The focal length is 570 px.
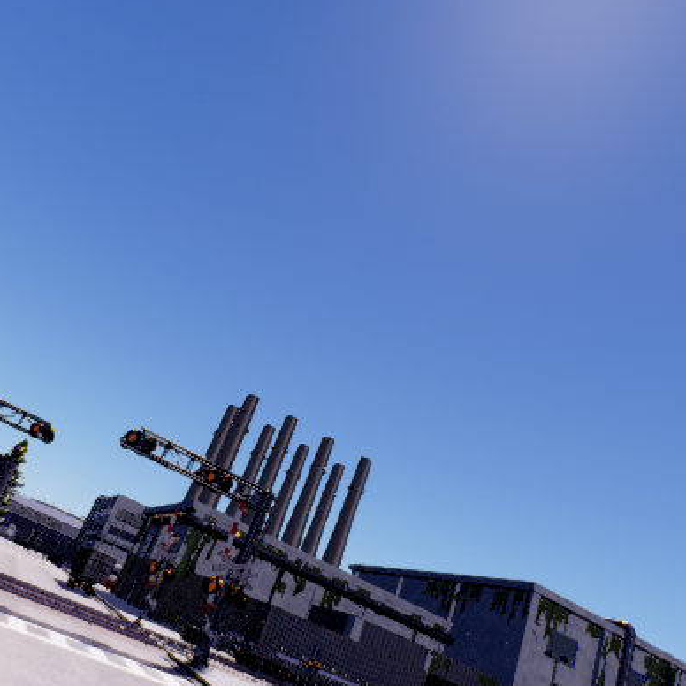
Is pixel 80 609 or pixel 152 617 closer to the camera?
pixel 80 609

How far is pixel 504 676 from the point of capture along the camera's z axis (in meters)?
49.7

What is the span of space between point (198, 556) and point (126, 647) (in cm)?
2721

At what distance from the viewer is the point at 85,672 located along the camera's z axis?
42.7ft

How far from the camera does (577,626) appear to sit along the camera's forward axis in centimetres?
5457

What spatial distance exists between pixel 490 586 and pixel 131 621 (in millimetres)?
37977

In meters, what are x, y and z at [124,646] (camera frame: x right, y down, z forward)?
(-9.28, 12.97, 21.32)

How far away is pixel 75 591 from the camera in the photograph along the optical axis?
41569mm

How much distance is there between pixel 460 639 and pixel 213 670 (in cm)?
4021

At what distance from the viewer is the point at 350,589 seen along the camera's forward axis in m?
52.5

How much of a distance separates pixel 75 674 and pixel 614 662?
59.6 meters

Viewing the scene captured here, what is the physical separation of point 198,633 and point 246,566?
1452 centimetres

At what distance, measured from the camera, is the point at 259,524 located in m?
26.9

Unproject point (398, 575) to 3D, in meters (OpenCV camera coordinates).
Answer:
(6.74, 29.56, 68.56)

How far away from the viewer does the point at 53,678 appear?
11.1 m

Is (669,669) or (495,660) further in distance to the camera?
(669,669)

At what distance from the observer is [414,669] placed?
3550 centimetres

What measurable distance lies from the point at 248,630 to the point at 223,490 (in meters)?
12.5

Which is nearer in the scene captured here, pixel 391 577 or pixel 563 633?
pixel 563 633

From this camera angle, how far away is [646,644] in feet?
188

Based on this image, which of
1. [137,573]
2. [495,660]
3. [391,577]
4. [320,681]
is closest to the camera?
[320,681]

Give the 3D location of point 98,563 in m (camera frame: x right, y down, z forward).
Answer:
(-20.35, 18.40, 42.34)

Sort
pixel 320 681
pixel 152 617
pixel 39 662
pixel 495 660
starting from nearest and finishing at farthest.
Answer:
pixel 39 662 < pixel 320 681 < pixel 152 617 < pixel 495 660
